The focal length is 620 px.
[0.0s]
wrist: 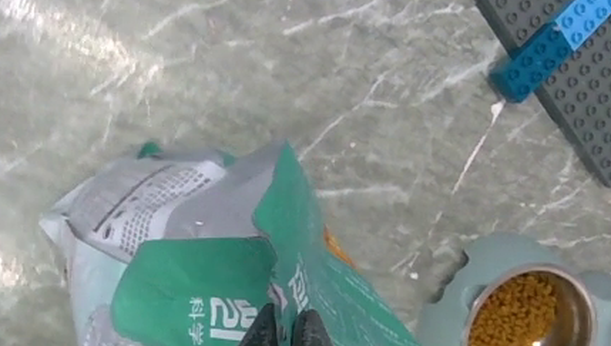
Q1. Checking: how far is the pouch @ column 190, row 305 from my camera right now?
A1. 17.5 cm.

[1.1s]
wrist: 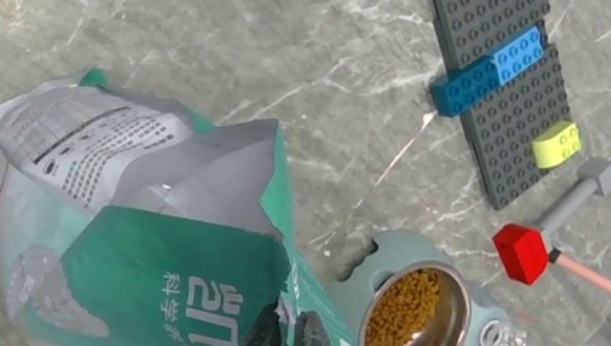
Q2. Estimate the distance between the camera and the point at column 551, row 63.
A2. 63.7 cm or so.

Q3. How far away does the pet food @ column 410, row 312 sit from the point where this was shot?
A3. 59.8 cm or so.

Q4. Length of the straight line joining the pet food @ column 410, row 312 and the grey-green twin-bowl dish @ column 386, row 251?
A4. My estimate is 7.8 cm.

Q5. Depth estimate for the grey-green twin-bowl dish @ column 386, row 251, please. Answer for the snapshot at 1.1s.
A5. I'd estimate 56.8 cm.

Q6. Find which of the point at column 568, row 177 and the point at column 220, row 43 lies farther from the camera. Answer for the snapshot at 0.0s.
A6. Probably the point at column 568, row 177.

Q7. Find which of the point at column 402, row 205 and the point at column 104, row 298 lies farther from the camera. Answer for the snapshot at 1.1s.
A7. Farther: the point at column 402, row 205

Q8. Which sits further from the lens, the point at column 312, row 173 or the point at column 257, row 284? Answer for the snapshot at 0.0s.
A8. The point at column 312, row 173, it's more distant.

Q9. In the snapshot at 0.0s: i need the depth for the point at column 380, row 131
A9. The camera is 51.2 cm from the point at column 380, row 131.

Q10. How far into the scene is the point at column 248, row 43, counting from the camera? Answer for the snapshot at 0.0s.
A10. Around 47.8 cm.

